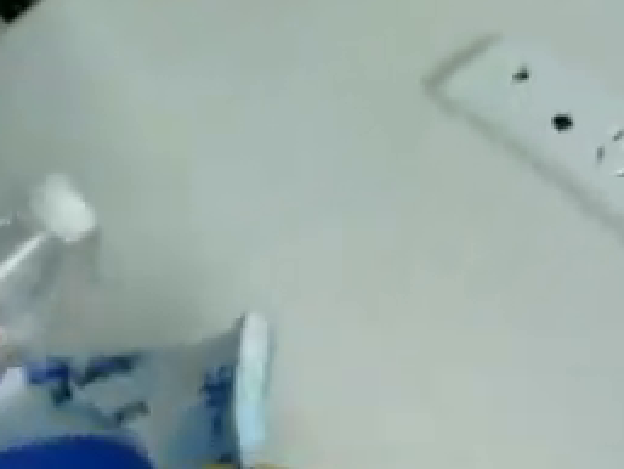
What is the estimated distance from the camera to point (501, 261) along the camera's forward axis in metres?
0.179

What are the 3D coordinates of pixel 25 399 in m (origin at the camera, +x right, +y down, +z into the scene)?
(-0.111, 0.067, 0.174)

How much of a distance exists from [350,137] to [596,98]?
11.7 cm

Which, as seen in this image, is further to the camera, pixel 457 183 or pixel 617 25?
pixel 617 25

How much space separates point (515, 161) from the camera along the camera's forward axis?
19.9cm

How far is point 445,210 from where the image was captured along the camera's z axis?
0.644 ft

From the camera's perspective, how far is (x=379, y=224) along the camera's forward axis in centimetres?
20.0

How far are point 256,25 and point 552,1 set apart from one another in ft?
0.589

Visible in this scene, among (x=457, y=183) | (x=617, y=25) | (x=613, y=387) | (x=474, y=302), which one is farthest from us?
(x=617, y=25)

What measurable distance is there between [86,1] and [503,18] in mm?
375

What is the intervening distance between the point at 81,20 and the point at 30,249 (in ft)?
0.953

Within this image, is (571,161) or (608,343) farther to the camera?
(571,161)

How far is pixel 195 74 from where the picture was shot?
0.291 meters

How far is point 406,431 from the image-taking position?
156mm

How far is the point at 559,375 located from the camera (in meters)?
0.151

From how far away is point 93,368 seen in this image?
0.176 metres

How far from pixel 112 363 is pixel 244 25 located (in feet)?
0.737

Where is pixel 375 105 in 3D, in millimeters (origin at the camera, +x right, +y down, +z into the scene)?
(31, -60, 236)

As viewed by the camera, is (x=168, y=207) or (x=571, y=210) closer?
(x=571, y=210)

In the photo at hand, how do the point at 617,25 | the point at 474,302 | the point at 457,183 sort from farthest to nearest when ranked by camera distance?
the point at 617,25 > the point at 457,183 > the point at 474,302

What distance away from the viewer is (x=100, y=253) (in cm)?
23.2

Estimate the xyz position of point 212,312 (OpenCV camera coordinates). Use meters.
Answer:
(-0.039, 0.031, 0.198)

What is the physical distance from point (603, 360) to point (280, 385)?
0.369 ft
